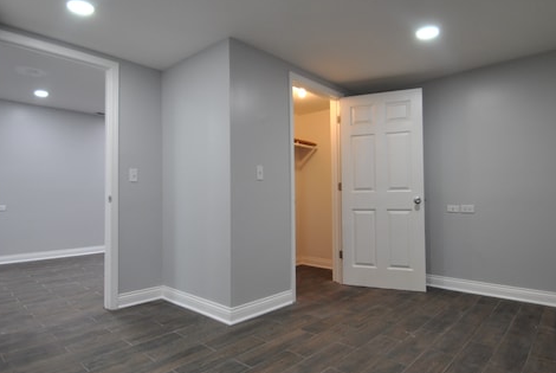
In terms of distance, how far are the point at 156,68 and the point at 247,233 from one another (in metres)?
1.92

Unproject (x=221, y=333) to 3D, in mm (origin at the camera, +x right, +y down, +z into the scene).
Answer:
(-413, 1072, 2520)

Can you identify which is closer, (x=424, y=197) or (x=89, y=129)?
(x=424, y=197)

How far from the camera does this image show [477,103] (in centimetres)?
360

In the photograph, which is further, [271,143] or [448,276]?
[448,276]

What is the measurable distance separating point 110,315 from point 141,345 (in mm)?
765

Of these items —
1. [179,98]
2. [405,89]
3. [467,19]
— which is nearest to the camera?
[467,19]

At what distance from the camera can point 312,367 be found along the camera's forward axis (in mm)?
2008

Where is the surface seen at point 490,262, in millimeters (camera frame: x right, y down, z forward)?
(2110, 755, 3480)

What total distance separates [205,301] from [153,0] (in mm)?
2306

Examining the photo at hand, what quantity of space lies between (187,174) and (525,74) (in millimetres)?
3322

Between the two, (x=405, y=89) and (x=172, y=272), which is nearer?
(x=172, y=272)

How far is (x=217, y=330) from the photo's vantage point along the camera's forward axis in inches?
101

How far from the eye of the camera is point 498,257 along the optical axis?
135 inches

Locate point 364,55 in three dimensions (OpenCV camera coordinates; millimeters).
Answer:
(799, -1210, 3228)

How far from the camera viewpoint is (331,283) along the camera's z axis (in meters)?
4.01

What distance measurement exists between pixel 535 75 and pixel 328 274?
120 inches

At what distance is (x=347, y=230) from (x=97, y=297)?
8.85 ft

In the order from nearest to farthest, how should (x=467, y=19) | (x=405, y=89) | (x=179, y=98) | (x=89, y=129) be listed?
(x=467, y=19)
(x=179, y=98)
(x=405, y=89)
(x=89, y=129)

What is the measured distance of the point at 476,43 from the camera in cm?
301

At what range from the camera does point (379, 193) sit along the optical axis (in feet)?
12.6

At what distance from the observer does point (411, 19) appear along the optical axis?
260 centimetres

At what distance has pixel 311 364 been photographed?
205 centimetres
